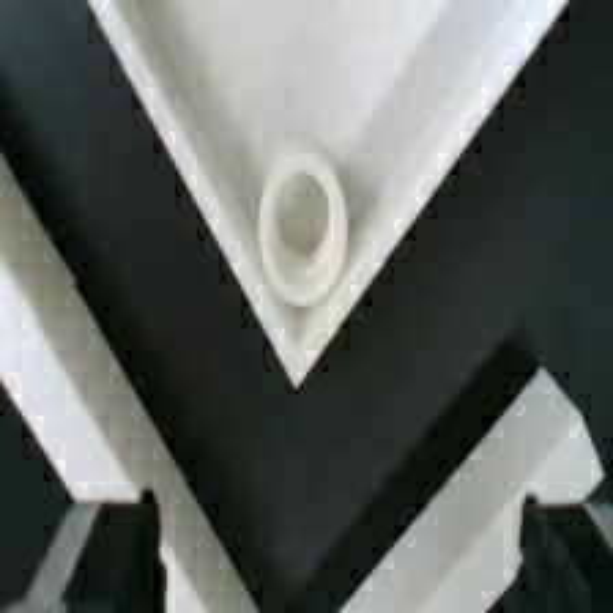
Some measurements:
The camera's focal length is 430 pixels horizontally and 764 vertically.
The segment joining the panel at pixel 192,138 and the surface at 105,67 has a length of 4.5 cm.
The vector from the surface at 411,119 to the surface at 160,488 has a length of 13.9 cm.
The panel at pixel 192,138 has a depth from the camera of 16.2 cm.
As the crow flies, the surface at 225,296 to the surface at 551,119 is 14.7 cm.
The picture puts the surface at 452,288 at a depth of 19.6 cm.
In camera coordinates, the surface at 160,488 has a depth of 18.7 cm.
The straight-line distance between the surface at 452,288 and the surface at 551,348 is 5.1 cm.
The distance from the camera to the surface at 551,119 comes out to 18.5 cm.
